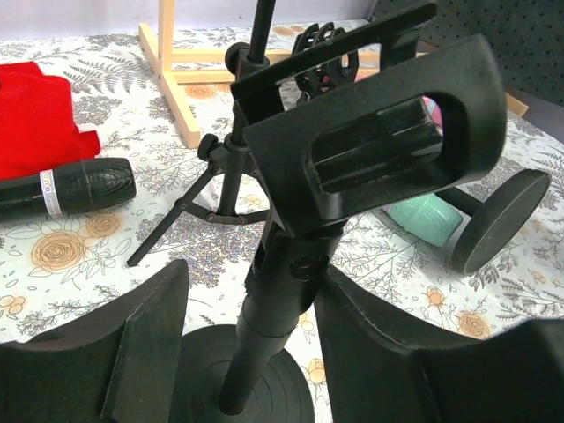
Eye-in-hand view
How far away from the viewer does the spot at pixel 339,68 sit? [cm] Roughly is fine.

~48 centimetres.

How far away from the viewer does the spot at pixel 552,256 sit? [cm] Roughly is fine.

~43 centimetres.

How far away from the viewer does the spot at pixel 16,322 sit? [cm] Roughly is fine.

~24 centimetres.

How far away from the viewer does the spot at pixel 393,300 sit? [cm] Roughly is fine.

~33 centimetres.

